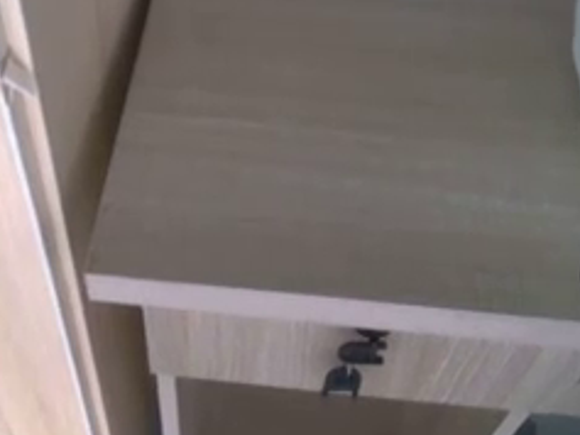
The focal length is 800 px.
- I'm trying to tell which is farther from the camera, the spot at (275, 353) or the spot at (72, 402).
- The spot at (72, 402)
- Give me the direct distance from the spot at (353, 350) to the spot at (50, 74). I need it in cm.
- About 23.9 cm
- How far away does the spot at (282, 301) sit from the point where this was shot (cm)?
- About 46.1 cm
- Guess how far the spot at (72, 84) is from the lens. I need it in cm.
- About 48.4 cm
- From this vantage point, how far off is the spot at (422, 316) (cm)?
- About 46.7 cm
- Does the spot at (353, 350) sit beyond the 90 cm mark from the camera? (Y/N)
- N
